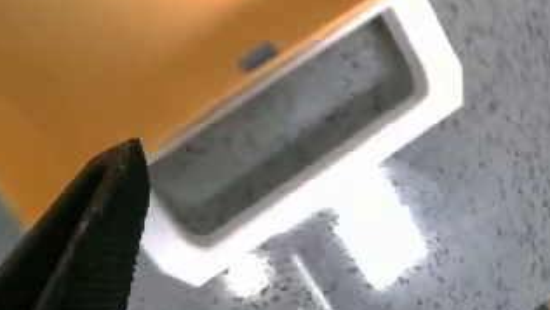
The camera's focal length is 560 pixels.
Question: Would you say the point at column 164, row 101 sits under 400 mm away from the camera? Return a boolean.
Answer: True

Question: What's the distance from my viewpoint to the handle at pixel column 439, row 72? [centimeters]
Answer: Roughly 22.6 cm

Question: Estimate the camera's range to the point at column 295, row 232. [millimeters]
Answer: Roughly 260 mm

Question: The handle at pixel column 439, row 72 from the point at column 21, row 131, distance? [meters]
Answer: Roughly 0.168 m

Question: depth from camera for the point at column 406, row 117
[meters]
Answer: Roughly 0.229 m

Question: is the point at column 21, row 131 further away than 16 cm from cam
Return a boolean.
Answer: True

